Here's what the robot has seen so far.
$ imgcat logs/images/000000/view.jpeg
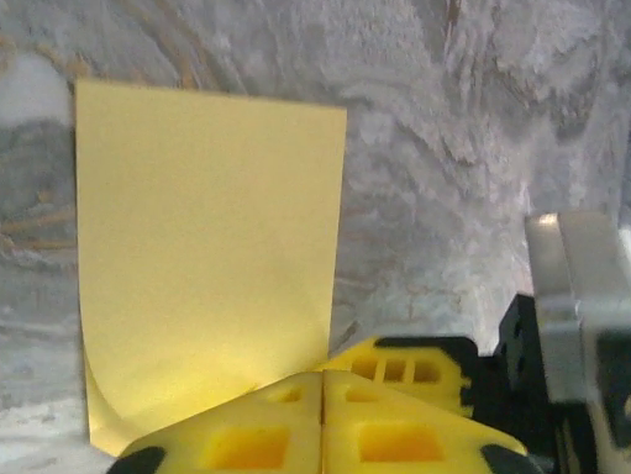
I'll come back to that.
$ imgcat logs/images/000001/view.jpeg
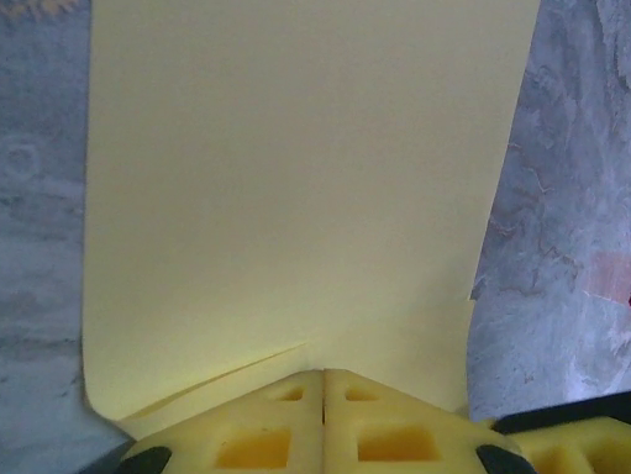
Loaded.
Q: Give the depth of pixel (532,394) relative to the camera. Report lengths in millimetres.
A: 213
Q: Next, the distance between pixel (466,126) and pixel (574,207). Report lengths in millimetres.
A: 98
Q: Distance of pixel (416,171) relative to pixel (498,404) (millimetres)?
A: 122
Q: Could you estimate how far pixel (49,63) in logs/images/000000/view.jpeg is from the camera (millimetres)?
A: 114
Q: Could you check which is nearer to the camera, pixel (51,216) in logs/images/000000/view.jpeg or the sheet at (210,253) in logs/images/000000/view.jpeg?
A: pixel (51,216) in logs/images/000000/view.jpeg
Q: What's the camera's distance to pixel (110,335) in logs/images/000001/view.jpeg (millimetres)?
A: 61
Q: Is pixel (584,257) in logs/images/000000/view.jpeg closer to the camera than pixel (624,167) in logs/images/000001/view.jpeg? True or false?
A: True
